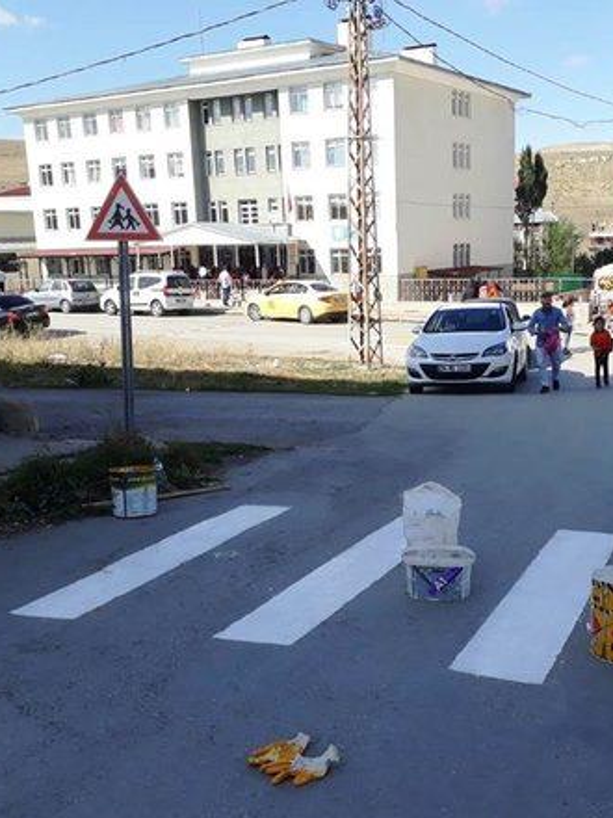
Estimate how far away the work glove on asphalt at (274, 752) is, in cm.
369.3
